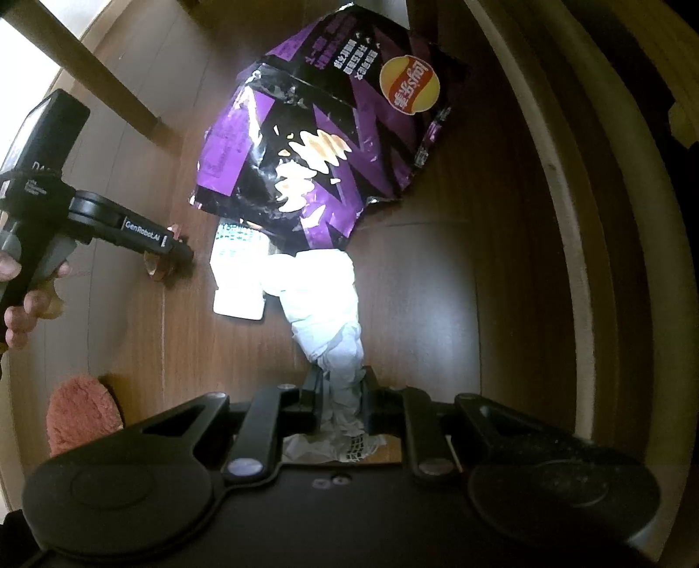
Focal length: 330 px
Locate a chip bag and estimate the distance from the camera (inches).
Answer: (323, 144), 9.0 inches
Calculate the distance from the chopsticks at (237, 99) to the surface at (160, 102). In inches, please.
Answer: Chopsticks not visible
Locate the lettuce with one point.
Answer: No lettuce in view
